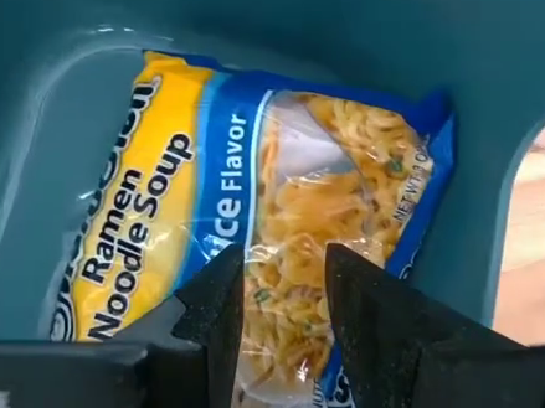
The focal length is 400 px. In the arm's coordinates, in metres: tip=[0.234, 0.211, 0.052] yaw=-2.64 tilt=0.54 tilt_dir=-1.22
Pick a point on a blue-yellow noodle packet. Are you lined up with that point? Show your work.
Blue-yellow noodle packet: pixel (267, 197)
Spot straight below the gripper: (270, 260)
Gap right in the image ≈ -0.001 m
Gap up in the image ≈ 0.021 m
Image right, in the arm's axes = (cos(yaw), sin(yaw)) = (cos(-2.64), sin(-2.64)) = (-0.877, -0.481)
Image up, in the arm's axes = (-sin(yaw), cos(yaw)) = (0.481, -0.877)
Move = gap right × image right + gap up × image up = -0.001 × (-0.877, -0.481) + 0.021 × (0.481, -0.877) = (0.011, -0.018) m
New position = tip + move = (0.234, 0.211) + (0.011, -0.018) = (0.245, 0.193) m
Distance to move = √(0.011² + (-0.018)²) = 0.021 m
Lined up (within 0.02 m)? 0.021 ≥ 0.02, so no
